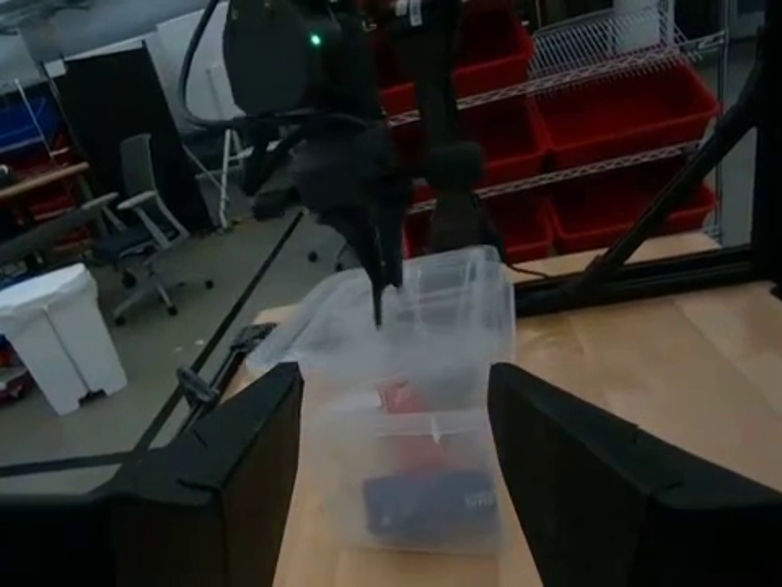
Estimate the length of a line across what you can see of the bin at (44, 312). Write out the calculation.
True size: about 58.6 cm
Edges: (31, 279), (82, 395)
Apparent size = sqrt((82 - 31)^2 + (395 - 279)^2) = 127 px
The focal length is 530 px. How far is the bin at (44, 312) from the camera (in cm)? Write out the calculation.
Depth = focal length * true size / apparent size = 530 * 58.6 / 127 = 244.6 cm
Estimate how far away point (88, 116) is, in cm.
382.2
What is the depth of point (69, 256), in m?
3.50
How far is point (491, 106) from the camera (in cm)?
190.2
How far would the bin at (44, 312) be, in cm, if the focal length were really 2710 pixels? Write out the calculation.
Depth = focal length * true size / apparent size = 2710 * 58.6 / 127 = 1250.4 cm
